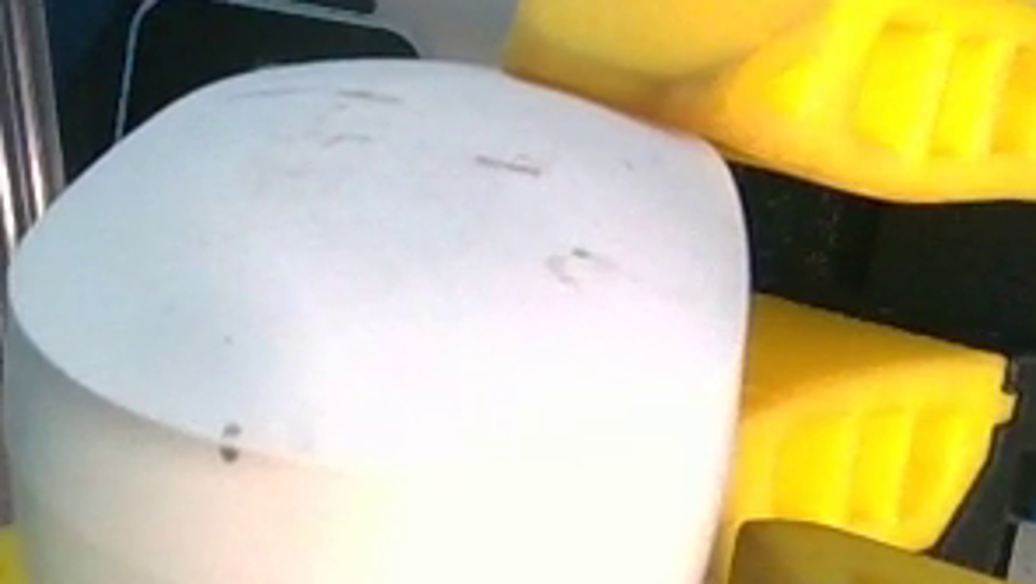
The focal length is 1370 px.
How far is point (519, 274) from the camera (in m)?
0.066
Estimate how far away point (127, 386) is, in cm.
5.8
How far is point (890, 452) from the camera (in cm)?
12.2
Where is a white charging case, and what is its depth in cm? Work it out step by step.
Position in the image: (372, 361)
Edges: (8, 437), (729, 437)
Apparent span = 729 − 8 = 721 px
Actual span ≈ 3.4 cm
Depth = focal length × actual span / apparent span = 1370 × 3.4 / 721 = 6.5 cm
